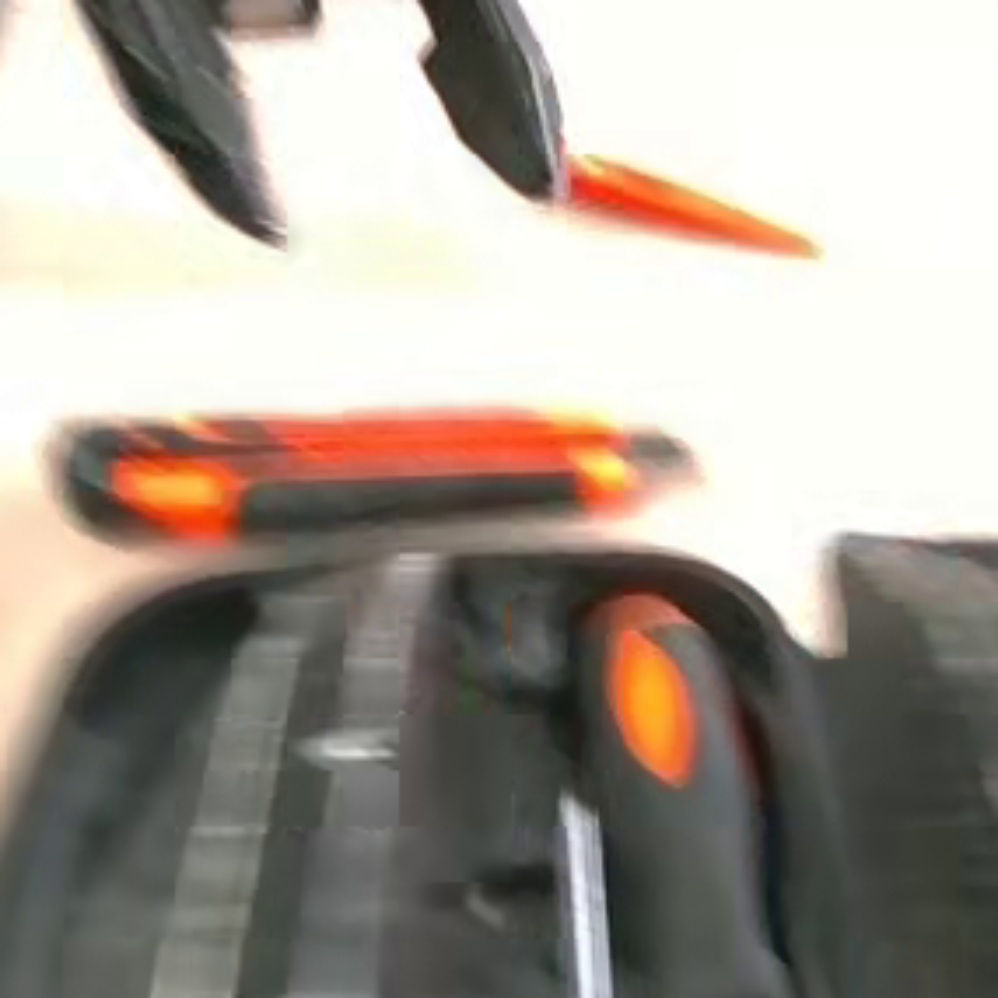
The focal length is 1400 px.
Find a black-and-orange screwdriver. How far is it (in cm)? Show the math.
Pixel: (663, 751)
Edge pixels: (626, 952), (764, 924)
Size in the image = sqrt((764 - 626)^2 + (952 - 924)^2) = 141 px
True size: about 2.2 cm
Distance = focal length * true size / size in the image = 1400 * 2.2 / 141 = 21.8 cm
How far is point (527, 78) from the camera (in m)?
0.299
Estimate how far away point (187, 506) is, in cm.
31.8
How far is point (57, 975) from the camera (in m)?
0.215
